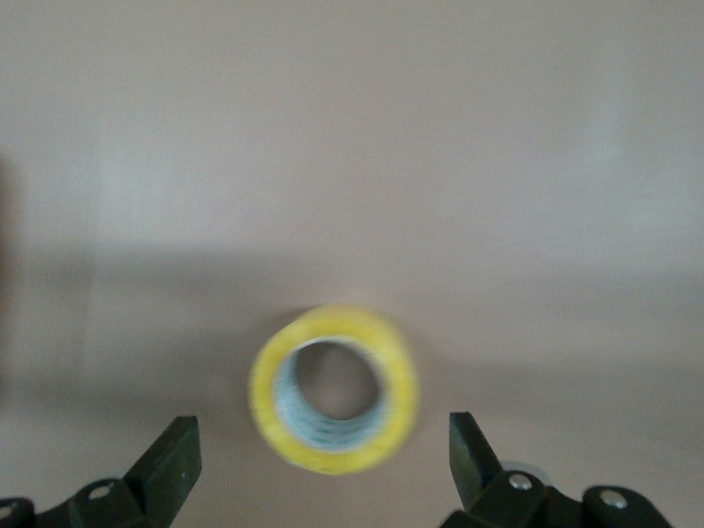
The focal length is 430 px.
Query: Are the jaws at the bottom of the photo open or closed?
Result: The jaws are open, with a gap between them.
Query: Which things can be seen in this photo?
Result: A roll of tape on a pale surface and two gripper fingers are in view.
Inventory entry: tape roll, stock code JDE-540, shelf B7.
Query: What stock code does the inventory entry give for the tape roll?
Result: JDE-540
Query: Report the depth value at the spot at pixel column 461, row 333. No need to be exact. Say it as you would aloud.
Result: Thirty-two centimetres.
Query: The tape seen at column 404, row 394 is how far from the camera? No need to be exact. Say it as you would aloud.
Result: Twenty-nine centimetres.
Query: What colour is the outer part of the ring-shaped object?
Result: The outer part of the ring is yellow.
